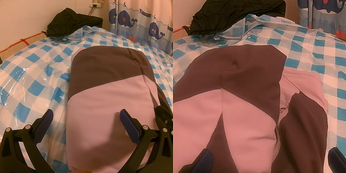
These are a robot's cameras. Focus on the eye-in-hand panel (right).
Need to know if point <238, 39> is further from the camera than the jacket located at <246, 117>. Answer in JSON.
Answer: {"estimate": true}
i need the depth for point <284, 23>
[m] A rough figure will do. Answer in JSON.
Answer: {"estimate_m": 0.73}
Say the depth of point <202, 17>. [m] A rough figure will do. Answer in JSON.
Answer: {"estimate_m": 0.71}
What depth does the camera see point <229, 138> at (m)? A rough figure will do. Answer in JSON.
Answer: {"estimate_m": 0.13}
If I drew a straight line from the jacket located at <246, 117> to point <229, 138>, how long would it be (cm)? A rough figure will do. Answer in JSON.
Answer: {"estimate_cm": 3}
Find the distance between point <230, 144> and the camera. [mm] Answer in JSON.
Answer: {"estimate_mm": 123}
